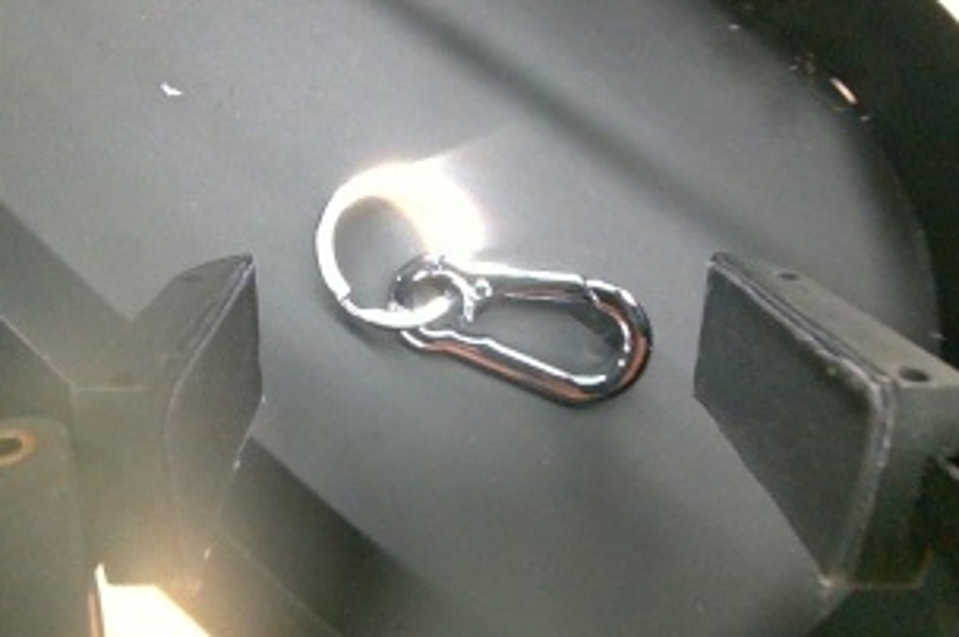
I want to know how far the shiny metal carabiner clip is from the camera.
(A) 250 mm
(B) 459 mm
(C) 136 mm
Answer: (C)
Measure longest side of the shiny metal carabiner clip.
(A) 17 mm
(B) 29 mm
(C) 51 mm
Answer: (C)
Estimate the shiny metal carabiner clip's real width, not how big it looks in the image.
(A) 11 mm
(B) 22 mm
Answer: (B)
